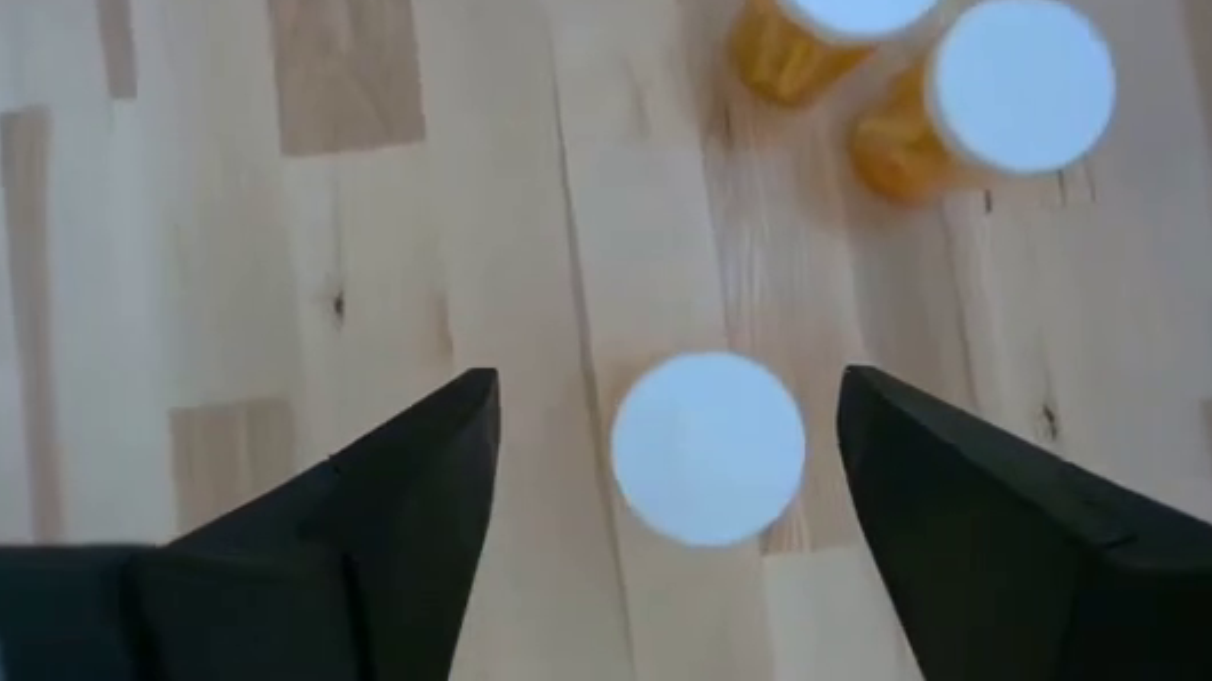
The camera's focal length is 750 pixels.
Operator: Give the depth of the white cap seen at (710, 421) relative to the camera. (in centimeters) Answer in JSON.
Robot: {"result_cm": 17.3}
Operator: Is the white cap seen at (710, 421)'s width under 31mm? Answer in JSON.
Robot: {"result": false}
